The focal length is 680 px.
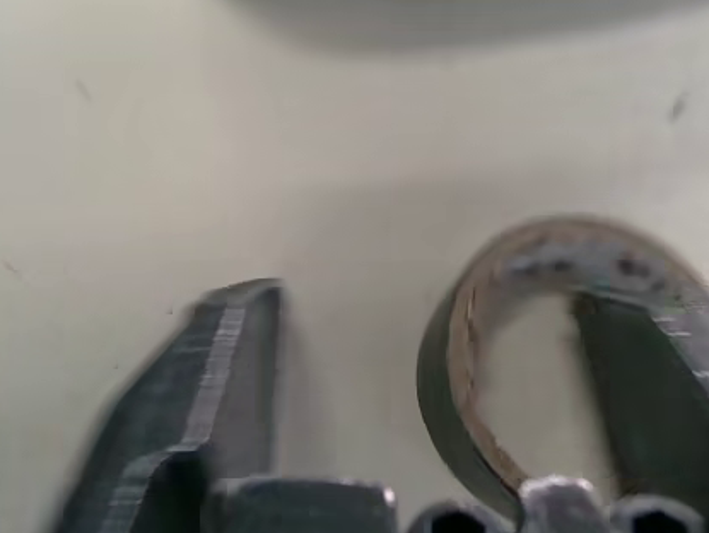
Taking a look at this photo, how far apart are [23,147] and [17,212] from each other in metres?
0.011

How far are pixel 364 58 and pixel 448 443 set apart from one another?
69 mm

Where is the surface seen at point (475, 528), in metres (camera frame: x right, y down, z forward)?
(0.011, 0.025, 0.062)

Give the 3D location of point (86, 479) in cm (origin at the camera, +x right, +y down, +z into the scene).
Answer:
(-2.5, 2.0, 6.4)

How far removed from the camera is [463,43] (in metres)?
0.125

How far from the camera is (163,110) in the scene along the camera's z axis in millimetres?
115

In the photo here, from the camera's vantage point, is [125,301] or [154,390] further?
[125,301]

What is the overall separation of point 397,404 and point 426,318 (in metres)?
0.014

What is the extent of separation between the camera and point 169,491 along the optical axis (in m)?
0.062

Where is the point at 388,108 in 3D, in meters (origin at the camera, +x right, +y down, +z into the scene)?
(0.006, -0.028, 0.119)

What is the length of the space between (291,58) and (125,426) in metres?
0.076

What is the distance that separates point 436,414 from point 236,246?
1.61 inches

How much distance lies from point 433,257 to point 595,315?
1.08 inches

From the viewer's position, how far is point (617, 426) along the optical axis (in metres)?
0.095

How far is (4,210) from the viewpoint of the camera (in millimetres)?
106

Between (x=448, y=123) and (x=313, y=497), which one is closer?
(x=313, y=497)

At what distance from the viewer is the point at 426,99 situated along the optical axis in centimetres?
12.0

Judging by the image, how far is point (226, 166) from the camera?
4.45 inches

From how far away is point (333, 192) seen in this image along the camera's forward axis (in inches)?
4.44

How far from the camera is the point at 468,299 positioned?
0.106 meters

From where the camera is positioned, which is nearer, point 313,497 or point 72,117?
point 313,497
